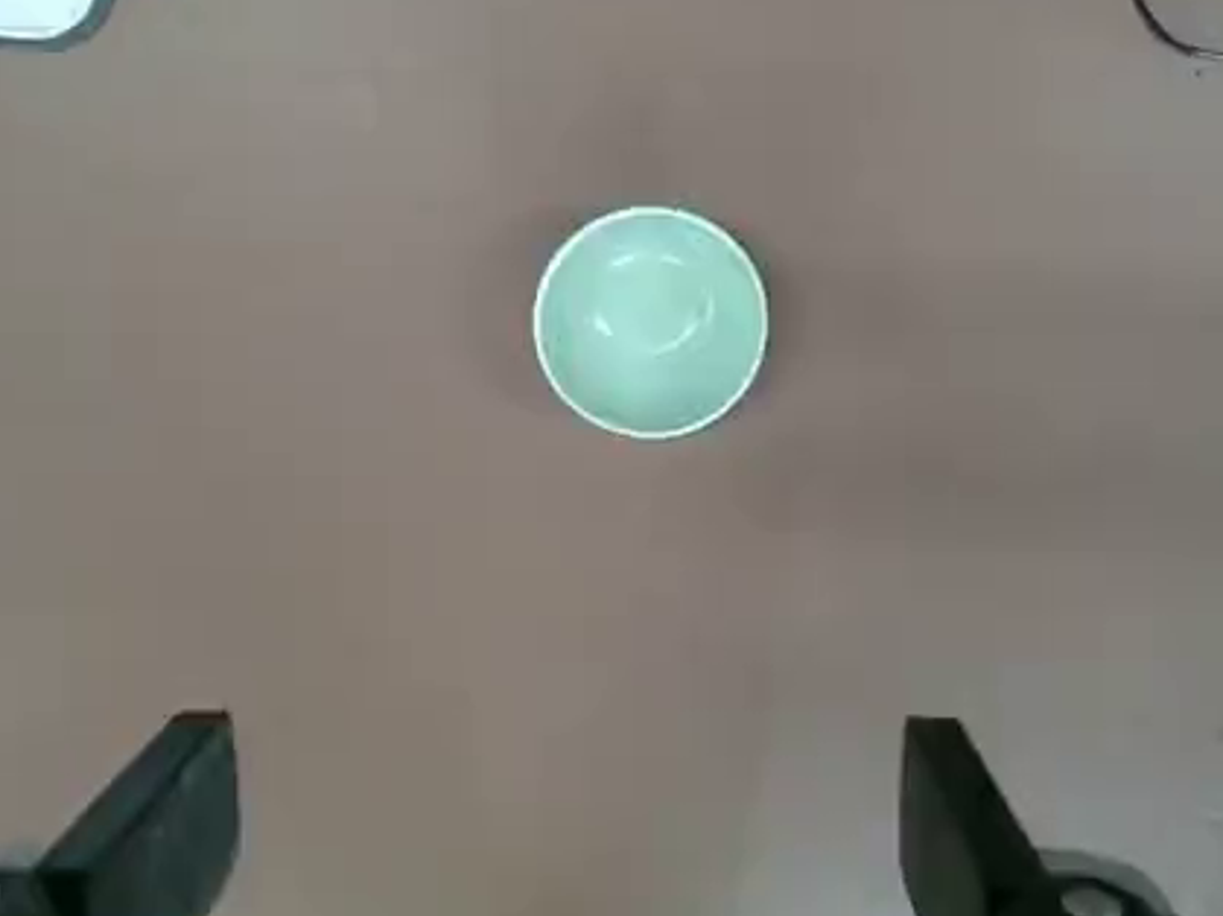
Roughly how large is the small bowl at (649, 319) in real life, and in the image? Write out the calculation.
Actual size ≈ 12.5 cm
Edge pixels: (532, 323), (769, 323)
Size in pixels = 769 - 532 = 237 px
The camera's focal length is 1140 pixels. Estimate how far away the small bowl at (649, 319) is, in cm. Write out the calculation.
Depth = focal length × actual size / size in pixels = 1140 × 12.5 / 237 = 60.1 cm
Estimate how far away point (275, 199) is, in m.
0.622
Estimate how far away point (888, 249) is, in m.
0.629
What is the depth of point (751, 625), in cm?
67.1
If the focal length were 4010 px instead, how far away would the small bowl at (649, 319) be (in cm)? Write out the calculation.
Depth = focal length × actual size / size in pixels = 4010 × 12.5 / 237 = 211.5 cm
